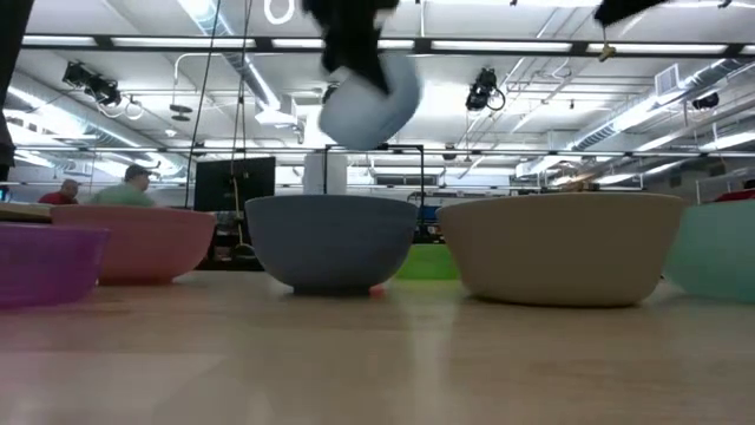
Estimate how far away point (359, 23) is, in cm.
42.6
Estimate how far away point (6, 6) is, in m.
0.391
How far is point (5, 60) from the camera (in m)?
0.401
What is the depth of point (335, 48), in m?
0.484
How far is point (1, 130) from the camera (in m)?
0.394
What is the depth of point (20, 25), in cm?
41.1
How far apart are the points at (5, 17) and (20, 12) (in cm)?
2.0
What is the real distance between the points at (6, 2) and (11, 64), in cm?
6.0
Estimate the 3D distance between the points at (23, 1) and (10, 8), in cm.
1.9
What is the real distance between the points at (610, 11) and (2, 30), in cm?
63.7
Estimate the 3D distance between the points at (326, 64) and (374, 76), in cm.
10.2
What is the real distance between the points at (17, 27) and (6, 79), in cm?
5.6
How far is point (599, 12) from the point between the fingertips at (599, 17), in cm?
1.5
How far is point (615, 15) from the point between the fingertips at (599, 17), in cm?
1.6
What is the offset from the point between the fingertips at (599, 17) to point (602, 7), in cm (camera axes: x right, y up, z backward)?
-0.7, 0.2, 1.6
